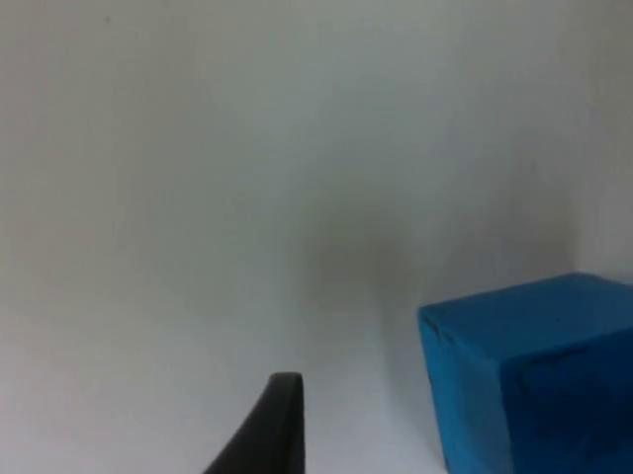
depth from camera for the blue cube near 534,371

0.120m

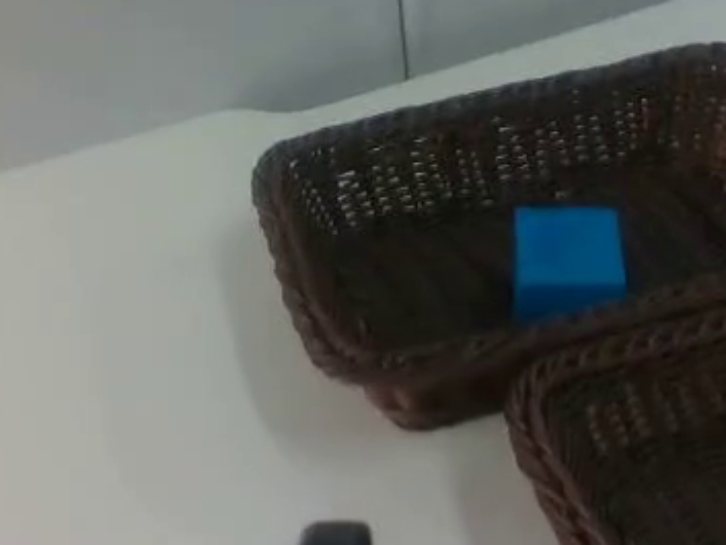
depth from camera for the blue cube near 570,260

0.578m

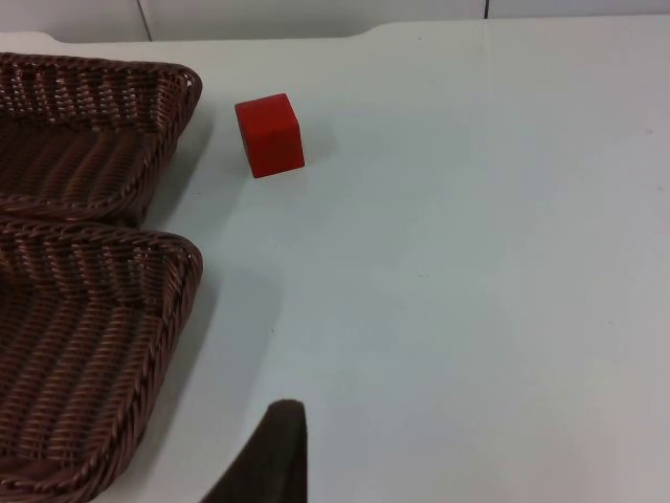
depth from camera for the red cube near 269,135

0.553m

